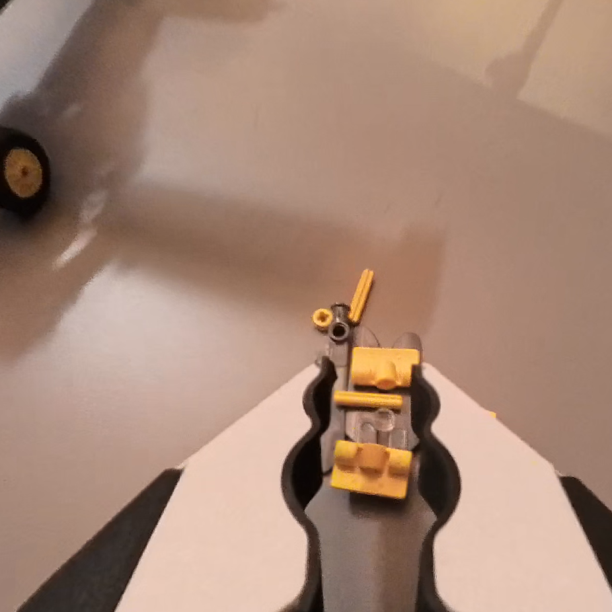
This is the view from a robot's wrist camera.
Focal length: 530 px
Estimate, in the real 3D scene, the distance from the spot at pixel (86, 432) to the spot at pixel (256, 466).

I'd say 4.6 in.

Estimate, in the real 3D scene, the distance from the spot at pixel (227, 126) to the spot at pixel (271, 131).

I'd say 0.8 in.

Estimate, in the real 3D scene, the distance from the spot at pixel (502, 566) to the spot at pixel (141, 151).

I'd say 9.4 in.

